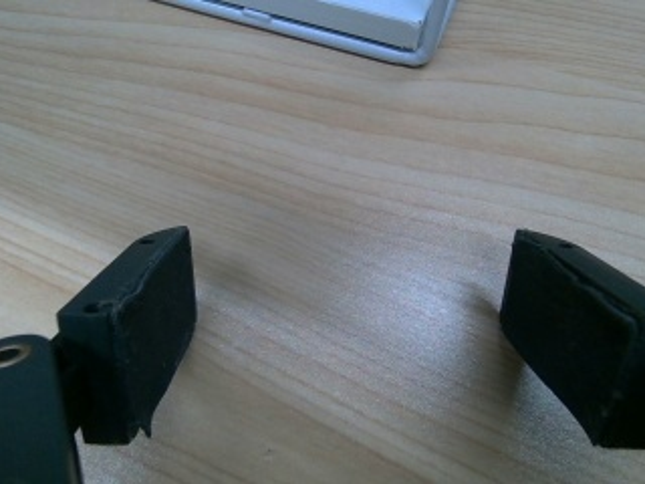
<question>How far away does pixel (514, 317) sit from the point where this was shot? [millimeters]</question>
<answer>95 millimeters</answer>
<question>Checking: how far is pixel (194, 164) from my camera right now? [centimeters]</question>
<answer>12.5 centimeters</answer>
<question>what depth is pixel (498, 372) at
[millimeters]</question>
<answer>101 millimeters</answer>
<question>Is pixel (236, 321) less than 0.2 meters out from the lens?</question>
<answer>Yes</answer>
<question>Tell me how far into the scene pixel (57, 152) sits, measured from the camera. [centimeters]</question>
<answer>12.6 centimeters</answer>
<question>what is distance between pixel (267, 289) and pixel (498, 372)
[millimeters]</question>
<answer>58 millimeters</answer>
